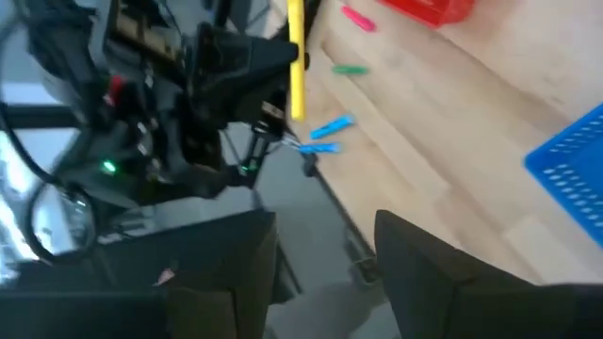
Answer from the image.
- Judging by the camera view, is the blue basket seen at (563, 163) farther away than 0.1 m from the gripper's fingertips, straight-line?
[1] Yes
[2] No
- [1] Yes
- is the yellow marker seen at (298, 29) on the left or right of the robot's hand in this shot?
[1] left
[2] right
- [1] left
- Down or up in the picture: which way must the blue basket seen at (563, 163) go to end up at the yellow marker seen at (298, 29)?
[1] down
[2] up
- [2] up
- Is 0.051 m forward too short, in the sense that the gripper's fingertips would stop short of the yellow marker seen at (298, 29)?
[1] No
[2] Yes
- [2] Yes
